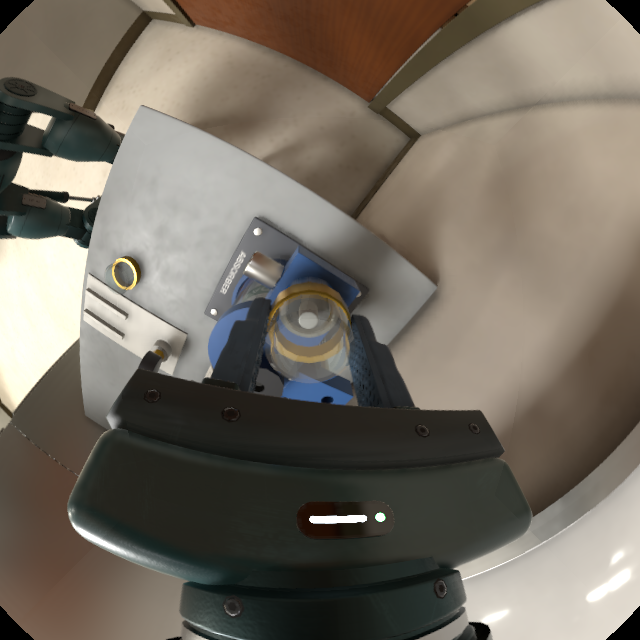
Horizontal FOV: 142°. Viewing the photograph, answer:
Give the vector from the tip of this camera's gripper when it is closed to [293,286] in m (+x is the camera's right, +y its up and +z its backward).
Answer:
(-0.008, 0.019, 0.011)

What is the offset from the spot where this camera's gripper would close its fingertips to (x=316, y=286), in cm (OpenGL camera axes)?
(0.4, 1.9, 1.3)

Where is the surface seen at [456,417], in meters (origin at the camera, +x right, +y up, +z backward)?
(0.043, -0.031, -0.070)

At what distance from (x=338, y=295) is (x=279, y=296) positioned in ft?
0.108

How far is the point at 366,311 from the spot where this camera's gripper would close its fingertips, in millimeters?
210

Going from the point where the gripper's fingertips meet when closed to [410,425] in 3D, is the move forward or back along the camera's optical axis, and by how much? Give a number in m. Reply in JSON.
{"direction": "back", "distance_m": 0.088}

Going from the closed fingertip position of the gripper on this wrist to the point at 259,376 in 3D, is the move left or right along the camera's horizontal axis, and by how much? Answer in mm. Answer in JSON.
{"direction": "left", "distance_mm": 37}

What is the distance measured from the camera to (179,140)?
0.223 meters

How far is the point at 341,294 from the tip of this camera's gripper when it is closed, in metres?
0.035

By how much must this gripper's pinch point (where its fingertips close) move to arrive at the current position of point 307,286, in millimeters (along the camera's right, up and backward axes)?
(0, 19, 15)

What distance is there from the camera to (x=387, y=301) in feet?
1.131

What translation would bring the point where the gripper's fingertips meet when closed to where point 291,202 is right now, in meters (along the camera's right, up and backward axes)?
(-0.026, 0.136, -0.123)

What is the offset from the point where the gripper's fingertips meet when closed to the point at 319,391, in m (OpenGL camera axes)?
(0.006, -0.061, -0.065)

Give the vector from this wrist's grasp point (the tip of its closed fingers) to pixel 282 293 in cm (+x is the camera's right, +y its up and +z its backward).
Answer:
(-1.5, 1.5, 1.0)

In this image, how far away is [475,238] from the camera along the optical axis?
319 millimetres

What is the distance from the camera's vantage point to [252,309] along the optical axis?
0.128m

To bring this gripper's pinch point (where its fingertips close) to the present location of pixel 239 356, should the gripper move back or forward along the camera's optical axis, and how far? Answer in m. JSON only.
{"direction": "back", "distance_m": 0.059}

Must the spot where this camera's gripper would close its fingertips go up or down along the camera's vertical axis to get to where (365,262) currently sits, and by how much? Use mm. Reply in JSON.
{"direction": "up", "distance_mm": 73}
